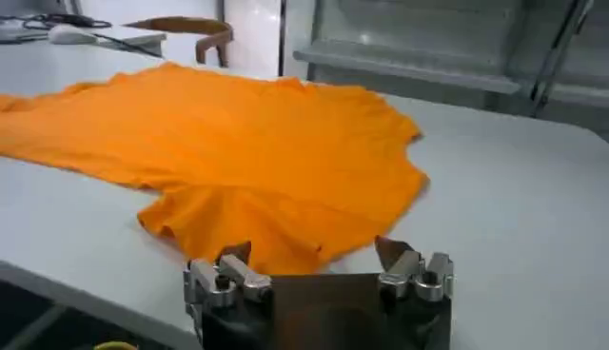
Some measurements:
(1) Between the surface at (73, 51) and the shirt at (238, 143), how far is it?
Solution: ~65.8 cm
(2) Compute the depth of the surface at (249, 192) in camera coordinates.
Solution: ~28.9 cm
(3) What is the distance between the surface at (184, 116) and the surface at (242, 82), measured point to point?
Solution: ~21.3 cm
